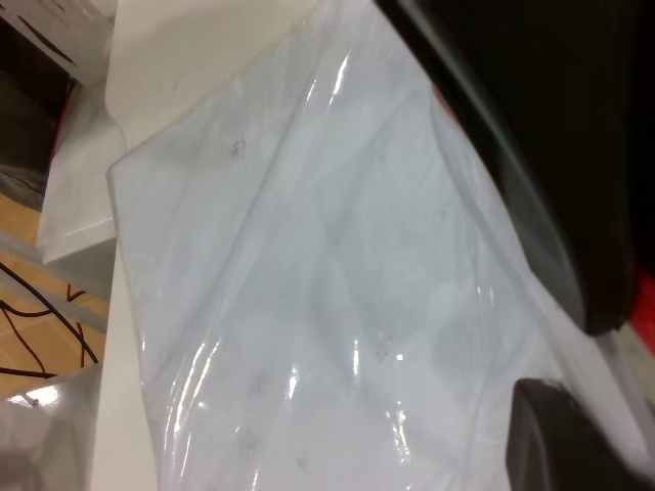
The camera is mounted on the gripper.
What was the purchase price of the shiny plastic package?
The price of the package cannot be determined from the photo.
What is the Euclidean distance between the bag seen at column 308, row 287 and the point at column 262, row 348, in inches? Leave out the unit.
1.3
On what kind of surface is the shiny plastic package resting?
The package is resting on a pale, off-white surface.
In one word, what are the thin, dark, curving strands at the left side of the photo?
Cables
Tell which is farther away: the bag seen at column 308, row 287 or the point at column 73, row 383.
point at column 73, row 383
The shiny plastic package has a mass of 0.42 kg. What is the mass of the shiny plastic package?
0.42 kg
